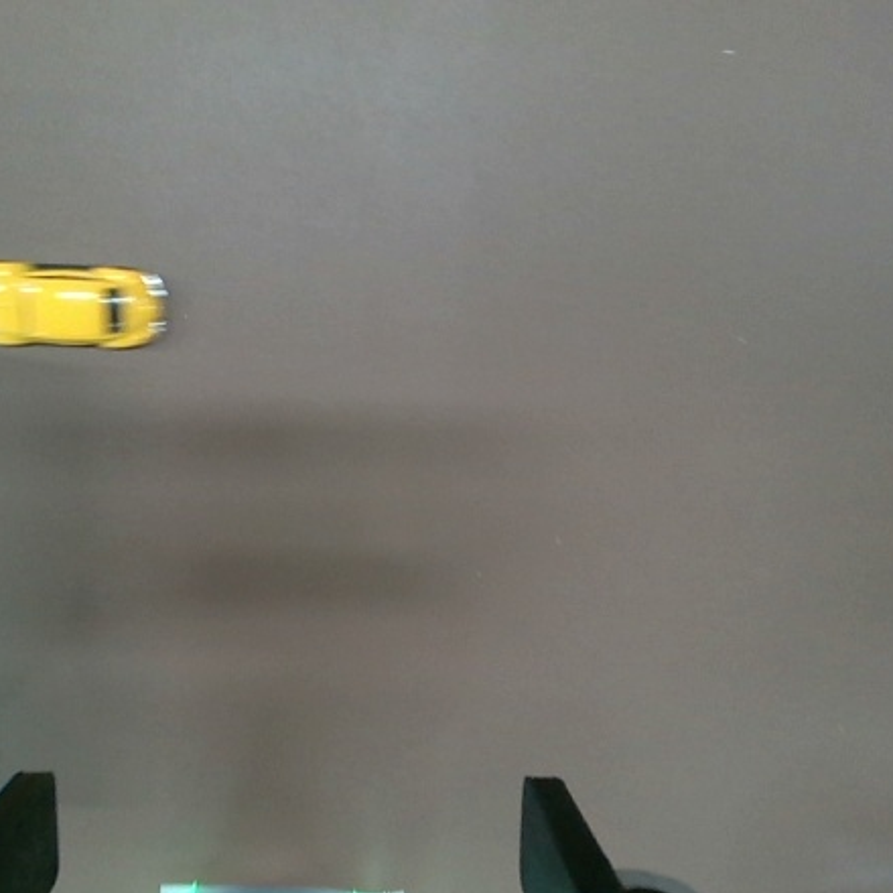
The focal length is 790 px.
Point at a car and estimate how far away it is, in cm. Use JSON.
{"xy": [19, 303], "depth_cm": 46.6}
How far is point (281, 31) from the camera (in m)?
0.431
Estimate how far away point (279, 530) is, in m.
0.525
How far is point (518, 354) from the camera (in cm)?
49.3
